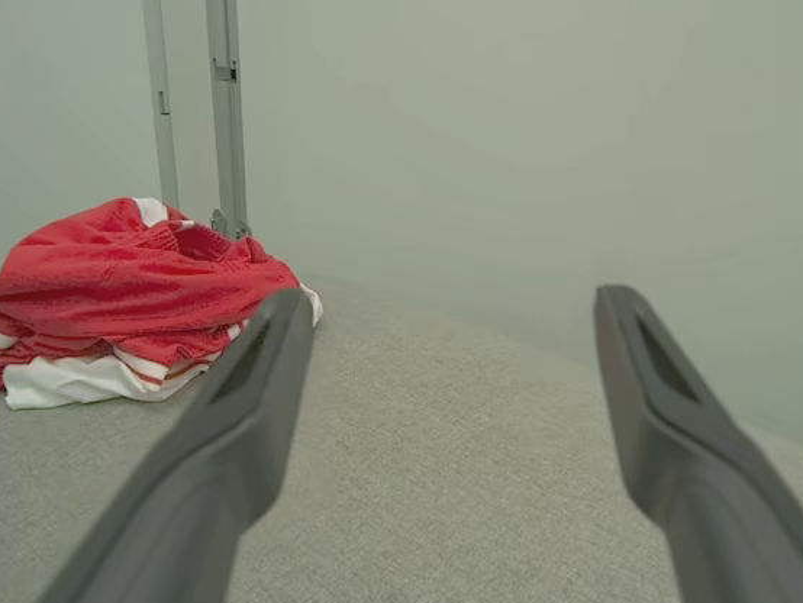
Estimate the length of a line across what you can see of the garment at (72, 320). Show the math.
Physical span ≈ 11.6 cm
Endpoints: (22, 239), (119, 396)
Span in pixels = √((119 − 22)² + (396 − 239)²) = 185 px
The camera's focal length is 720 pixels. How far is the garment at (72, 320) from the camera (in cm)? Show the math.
Depth = focal length × physical span / span in pixels = 720 × 11.6 / 185 = 45.1 cm
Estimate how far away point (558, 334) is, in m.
0.884
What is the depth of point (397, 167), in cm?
99.2
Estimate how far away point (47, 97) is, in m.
0.968
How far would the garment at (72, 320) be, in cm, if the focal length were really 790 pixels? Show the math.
Depth = focal length × physical span / span in pixels = 790 × 11.6 / 185 = 49.5 cm
